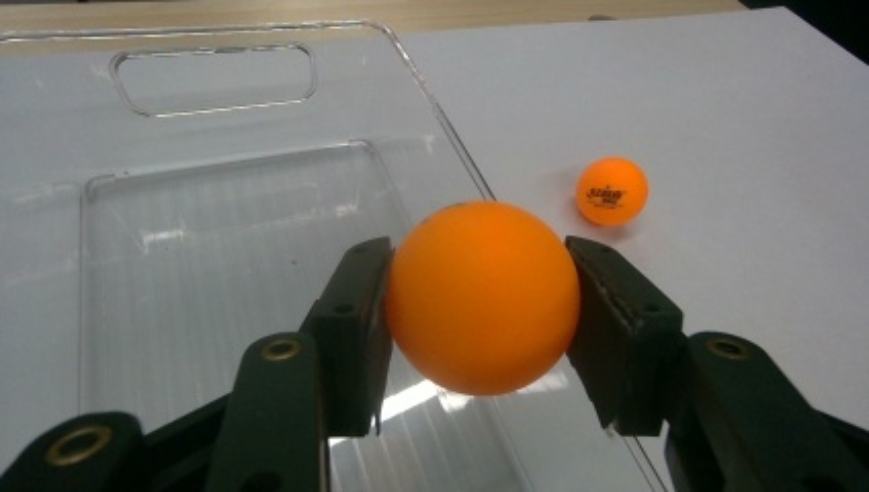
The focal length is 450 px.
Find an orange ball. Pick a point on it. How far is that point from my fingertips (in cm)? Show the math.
Where the fingertips would meet: at (472, 275), depth ≈ 11.4 cm
Orange ball: at (611, 185), depth ≈ 24.6 cm
Ahead = object depth - fingertip depth = 24.6 - 11.4 = 13.2 cm
Right of the fingertips ≈ 8.8 cm
Down from the fingertips ≈ -4.1 cm
Total distance = √(ahead² + right² + down²) = √(13.2² + 8.8² + (-4.1)²) = 16.4 cm
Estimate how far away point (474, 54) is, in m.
0.354
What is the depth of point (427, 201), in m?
0.259
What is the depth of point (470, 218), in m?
0.076
